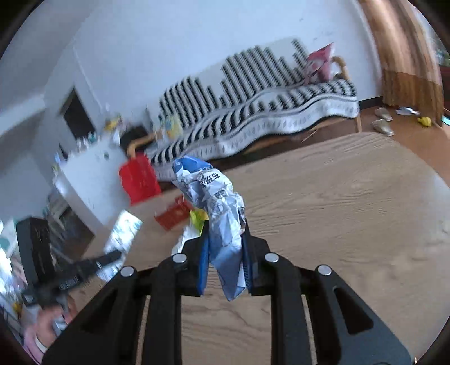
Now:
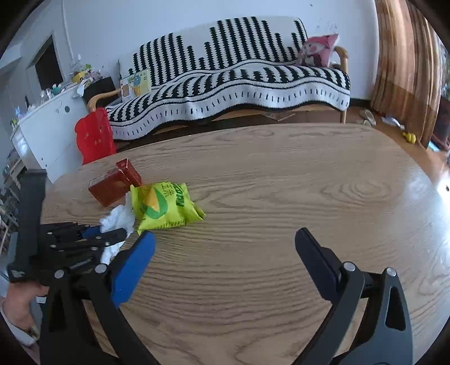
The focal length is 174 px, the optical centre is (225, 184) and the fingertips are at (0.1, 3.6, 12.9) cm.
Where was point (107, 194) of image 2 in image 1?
[170, 220]
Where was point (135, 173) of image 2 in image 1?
[189, 204]
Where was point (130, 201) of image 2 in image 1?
[191, 221]
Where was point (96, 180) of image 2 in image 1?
[159, 212]
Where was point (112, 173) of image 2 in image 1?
[173, 206]
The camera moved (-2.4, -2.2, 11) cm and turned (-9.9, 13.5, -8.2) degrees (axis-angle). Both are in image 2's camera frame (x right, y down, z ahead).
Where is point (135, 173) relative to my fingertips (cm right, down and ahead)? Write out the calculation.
In image 1: (189, 204)
Lens distortion: too large to triangulate
Estimated depth ≈ 27.1 cm
Right of the camera ≈ -15.7 cm
Down from the camera ≈ -1.8 cm
Offset = (right, down, depth) − fingertips = (-15.7, -1.8, 27.1) − (0.1, 3.6, 12.9) = (-15.8, -5.4, 14.2) cm
If I closed now, would that point be between the fingertips? no
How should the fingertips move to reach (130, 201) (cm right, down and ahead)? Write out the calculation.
In image 1: (191, 221)
Lens distortion: large, but it has little effect on this depth
Without the rotation = (191, 221) rotated by (9.9, -13.5, 8.2) degrees = (144, 184)
Shift in y = 184 − 201 = -17 px
Pixels from centre = 184 − 184 = 0 px
Depth = (focal length × move down − pixels from centre × move ahead) / shift = (174 × (-2.2) − 0 × 11) / (-17) = (-382.8 − 0) / (-17) = -382.8 / (-17) = 22.5 cm
Right of the camera ≈ -13.9 cm
Down from the camera ≈ 2.5 cm
Offset = (right, down, depth) − fingertips = (-13.9, 2.5, 22.5) − (0.1, 3.6, 12.9) = (-14.0, -1.1, 9.6) cm
If I closed now, would that point be between the fingertips? no
